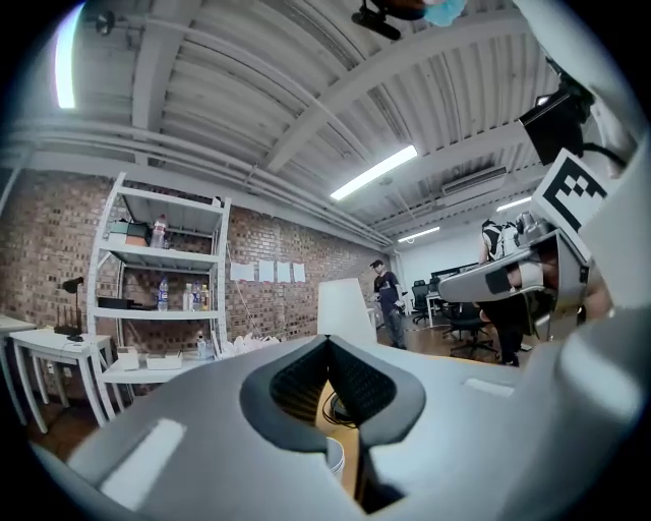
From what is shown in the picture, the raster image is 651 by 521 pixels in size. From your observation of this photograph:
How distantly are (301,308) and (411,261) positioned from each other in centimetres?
433.4

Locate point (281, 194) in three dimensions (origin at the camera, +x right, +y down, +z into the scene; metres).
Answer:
(-0.640, -0.982, 2.117)

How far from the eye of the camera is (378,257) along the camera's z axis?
4931 mm

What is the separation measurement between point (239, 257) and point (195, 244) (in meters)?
0.528

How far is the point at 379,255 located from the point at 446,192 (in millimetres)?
2944

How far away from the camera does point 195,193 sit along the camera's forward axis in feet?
4.803

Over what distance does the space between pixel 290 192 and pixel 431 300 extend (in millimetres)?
4440

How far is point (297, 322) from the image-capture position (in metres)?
2.128

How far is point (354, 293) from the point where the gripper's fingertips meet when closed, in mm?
272

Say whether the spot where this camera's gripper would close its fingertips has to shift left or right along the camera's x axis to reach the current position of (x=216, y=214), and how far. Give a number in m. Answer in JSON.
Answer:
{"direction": "left", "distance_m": 0.945}

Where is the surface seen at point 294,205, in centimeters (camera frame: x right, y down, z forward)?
(-46.8, -87.4, 227.7)

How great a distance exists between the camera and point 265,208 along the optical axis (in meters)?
2.193

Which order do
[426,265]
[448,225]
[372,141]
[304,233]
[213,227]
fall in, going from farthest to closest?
1. [426,265]
2. [448,225]
3. [304,233]
4. [372,141]
5. [213,227]

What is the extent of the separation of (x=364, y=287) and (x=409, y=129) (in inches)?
130.22

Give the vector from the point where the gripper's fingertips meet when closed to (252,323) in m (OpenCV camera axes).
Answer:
(-0.863, 0.683, 1.552)

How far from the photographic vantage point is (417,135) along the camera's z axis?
1578 mm

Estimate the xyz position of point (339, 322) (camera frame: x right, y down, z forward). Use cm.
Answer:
(3.4, 14.1, 34.2)

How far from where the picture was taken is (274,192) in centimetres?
203.9

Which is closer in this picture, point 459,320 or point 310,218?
point 459,320

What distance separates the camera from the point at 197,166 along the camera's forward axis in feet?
4.220

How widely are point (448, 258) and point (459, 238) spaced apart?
74.7cm

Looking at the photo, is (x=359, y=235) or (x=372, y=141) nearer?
(x=372, y=141)

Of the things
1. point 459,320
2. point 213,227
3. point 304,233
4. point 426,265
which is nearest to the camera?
point 213,227

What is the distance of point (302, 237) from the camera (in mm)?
2610

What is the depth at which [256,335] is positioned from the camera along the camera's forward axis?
5.433 feet

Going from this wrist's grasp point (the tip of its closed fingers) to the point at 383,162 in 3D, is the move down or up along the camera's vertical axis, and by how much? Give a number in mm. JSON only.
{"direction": "up", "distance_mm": 1123}

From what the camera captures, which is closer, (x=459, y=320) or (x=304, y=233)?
(x=459, y=320)
